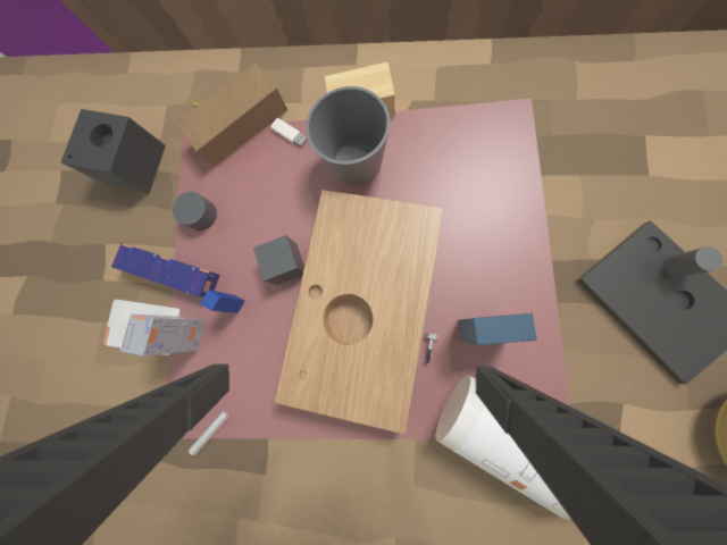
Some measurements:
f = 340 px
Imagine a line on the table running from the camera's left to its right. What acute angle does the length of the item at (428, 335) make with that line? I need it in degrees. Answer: 79
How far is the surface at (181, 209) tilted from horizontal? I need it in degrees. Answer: 0
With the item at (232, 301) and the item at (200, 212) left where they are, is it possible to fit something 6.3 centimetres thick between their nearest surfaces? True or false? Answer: true
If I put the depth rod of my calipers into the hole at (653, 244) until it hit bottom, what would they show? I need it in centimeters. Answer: 0.4
